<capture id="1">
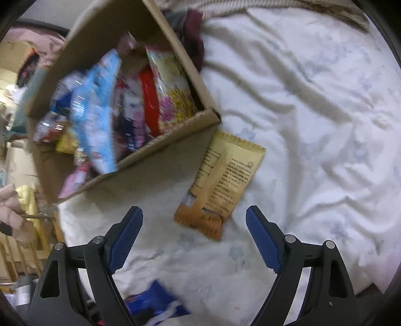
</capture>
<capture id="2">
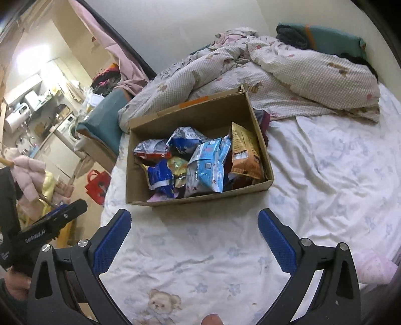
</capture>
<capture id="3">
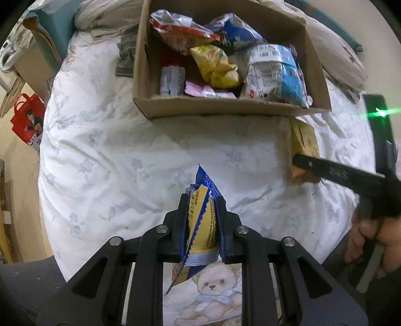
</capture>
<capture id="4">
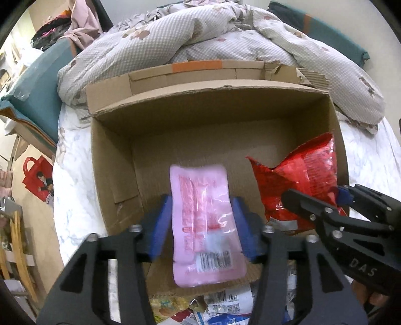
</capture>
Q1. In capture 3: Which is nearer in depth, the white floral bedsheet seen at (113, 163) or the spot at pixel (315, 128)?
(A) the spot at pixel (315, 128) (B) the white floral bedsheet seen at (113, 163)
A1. B

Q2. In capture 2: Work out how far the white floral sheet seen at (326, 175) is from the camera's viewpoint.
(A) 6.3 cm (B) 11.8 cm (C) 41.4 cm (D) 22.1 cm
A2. D

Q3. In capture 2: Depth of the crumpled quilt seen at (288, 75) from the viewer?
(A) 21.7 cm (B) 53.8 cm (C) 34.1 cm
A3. C

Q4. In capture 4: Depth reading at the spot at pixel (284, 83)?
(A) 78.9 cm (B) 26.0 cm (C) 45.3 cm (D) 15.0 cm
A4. D

